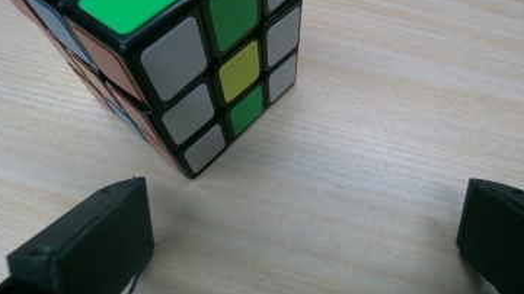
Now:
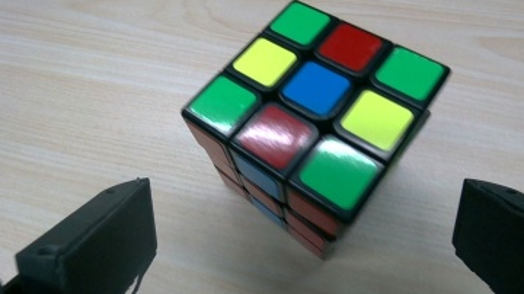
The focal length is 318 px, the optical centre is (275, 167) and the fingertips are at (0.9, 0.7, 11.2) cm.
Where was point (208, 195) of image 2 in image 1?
[83, 112]
